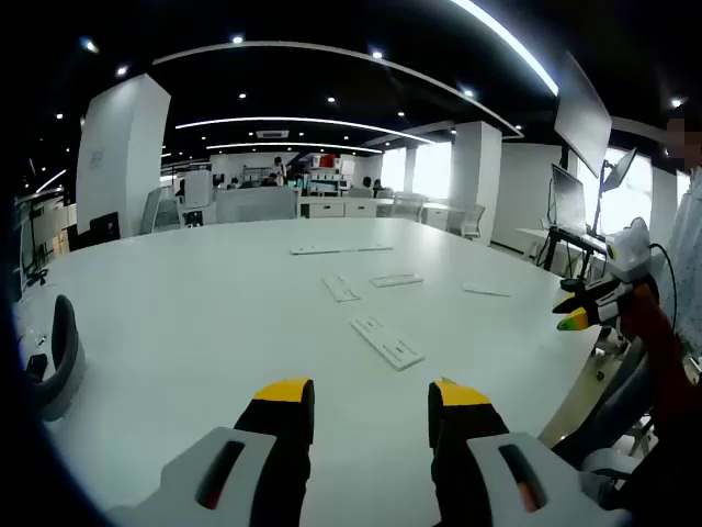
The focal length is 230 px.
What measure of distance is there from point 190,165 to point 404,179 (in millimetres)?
6216

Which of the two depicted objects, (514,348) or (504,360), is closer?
(504,360)

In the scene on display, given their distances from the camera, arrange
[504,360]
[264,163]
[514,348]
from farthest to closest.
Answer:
[264,163] > [514,348] > [504,360]

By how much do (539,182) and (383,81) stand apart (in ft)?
12.13

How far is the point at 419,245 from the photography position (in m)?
0.75

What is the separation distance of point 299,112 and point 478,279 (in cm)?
532.0

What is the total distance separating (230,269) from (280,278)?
13.0cm

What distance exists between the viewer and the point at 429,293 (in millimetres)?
404

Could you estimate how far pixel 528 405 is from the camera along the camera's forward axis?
0.16m

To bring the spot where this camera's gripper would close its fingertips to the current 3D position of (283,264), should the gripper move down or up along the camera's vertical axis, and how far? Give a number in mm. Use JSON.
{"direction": "up", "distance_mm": 67}

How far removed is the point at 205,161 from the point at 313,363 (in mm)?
7247

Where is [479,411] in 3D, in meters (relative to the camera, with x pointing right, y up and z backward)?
(0.044, -0.054, -0.070)

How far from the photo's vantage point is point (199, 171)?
1.75 meters

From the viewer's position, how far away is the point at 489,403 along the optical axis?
0.07 m

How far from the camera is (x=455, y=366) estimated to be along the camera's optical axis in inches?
9.01

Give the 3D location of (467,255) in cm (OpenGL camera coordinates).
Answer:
(31.9, 5.2, -68.6)

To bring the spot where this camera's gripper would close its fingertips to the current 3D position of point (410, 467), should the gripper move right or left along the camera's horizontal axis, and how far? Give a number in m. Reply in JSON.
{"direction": "right", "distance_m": 0.034}

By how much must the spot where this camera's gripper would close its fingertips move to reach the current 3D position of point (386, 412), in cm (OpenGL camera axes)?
(1.9, -7.0, -4.8)

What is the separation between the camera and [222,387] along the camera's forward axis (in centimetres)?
16.8

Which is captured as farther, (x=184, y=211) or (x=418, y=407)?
(x=184, y=211)

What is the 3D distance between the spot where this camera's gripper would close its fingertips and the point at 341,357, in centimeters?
12.2

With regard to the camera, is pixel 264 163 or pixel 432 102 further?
pixel 264 163

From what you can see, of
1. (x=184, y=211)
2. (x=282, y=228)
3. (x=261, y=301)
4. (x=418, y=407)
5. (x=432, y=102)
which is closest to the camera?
(x=418, y=407)

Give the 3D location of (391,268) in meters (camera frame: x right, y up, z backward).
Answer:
(0.053, 0.007, -0.514)

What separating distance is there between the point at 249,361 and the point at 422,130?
597.4cm

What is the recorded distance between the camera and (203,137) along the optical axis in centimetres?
429.4

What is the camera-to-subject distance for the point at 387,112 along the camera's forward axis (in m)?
4.12
